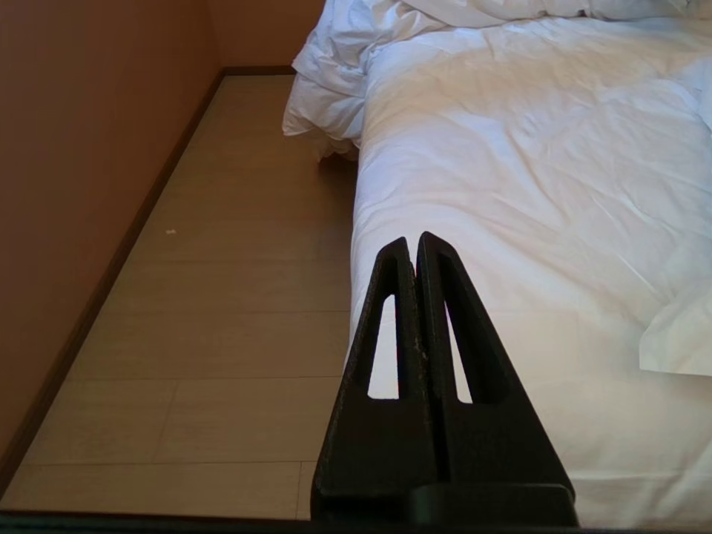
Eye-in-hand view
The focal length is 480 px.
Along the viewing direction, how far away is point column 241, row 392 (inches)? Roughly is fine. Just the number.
44
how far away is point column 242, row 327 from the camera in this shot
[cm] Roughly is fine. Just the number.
126
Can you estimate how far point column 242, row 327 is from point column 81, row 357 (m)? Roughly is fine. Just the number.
0.40
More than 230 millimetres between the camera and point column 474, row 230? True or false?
True.
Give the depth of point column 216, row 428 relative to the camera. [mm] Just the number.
1057
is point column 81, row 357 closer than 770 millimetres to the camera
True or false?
False.
